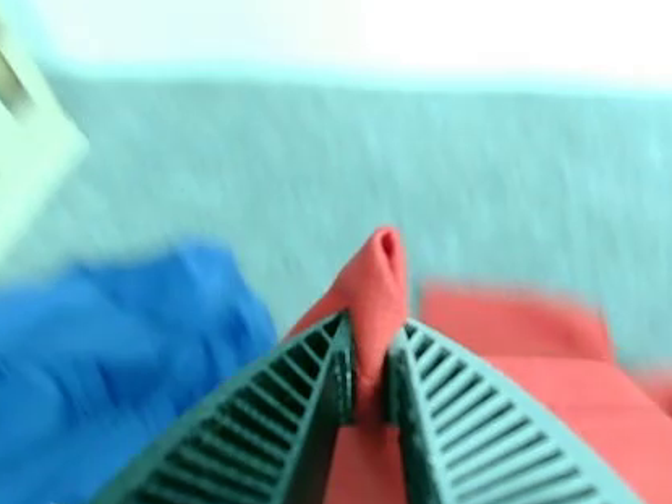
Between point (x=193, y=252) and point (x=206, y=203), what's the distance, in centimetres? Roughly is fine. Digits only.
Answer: 7
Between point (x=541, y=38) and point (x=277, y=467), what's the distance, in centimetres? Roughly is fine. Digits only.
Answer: 49
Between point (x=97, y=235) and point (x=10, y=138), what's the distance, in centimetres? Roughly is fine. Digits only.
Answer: 10
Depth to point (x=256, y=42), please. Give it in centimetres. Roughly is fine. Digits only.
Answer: 58
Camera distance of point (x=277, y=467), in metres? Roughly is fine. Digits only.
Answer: 0.10
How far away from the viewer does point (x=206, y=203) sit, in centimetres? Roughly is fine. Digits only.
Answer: 50
